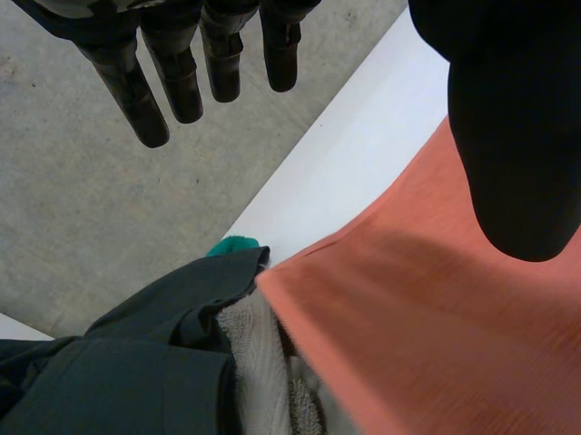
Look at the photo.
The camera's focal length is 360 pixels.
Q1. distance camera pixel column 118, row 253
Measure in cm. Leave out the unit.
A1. 61.2

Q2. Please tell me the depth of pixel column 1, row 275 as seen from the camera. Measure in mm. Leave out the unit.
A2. 560

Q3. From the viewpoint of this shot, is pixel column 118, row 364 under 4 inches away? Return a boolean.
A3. false

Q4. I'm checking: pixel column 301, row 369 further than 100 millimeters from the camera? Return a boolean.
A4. true

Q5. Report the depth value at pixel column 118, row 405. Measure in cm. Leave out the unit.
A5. 16.8

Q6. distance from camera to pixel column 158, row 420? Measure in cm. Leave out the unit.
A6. 15.9

